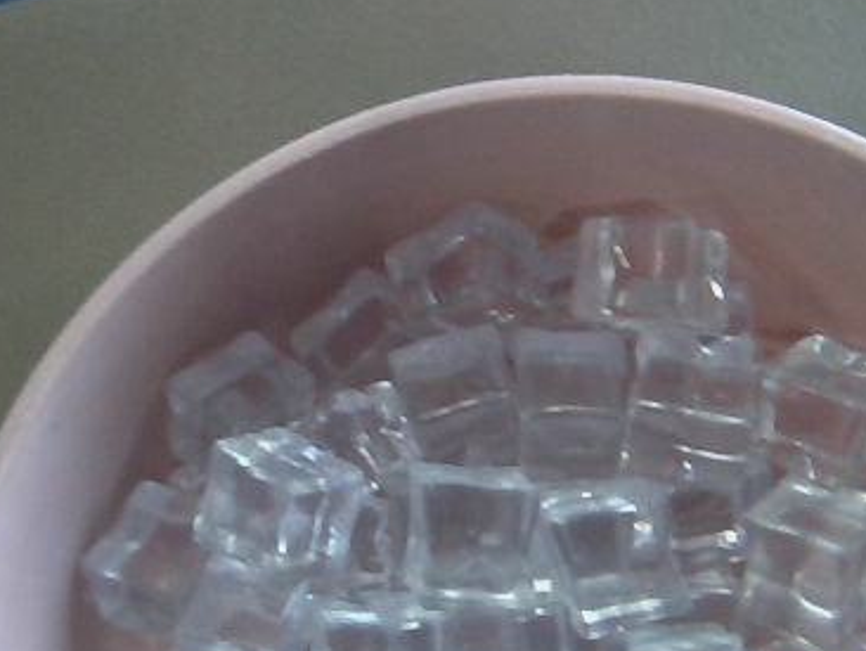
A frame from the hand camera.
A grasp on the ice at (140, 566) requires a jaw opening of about 21 millimetres.
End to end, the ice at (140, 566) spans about 29 millimetres.
